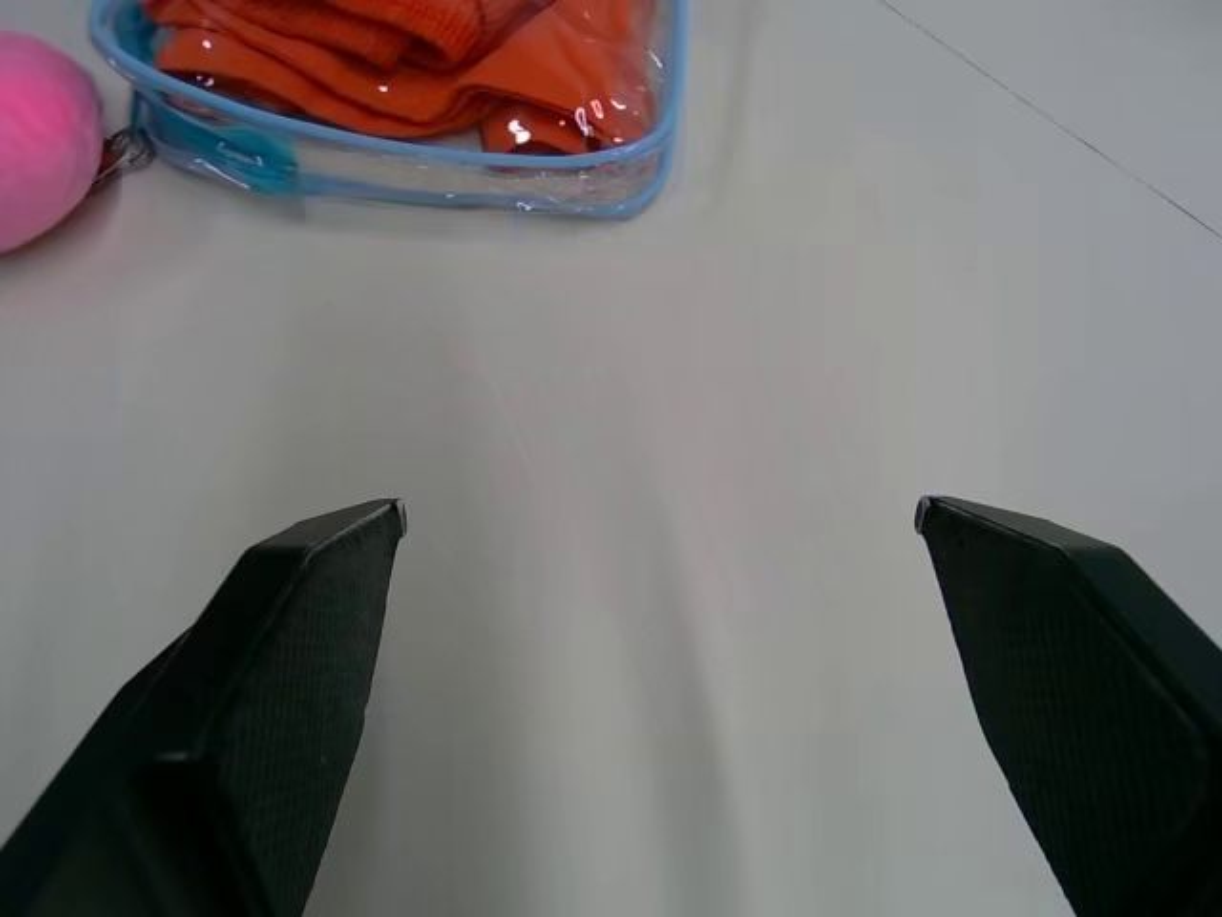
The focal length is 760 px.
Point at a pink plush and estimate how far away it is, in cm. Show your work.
Position in the image: (41, 142)
Endpoints: (52, 46), (52, 226)
Size in pixels = 226 - 46 = 180 px
True size ~ 5.0 cm
Depth = focal length * true size / size in pixels = 760 * 5.0 / 180 = 21.1 cm
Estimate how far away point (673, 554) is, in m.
0.209
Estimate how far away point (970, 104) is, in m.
0.320
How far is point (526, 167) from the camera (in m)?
0.247
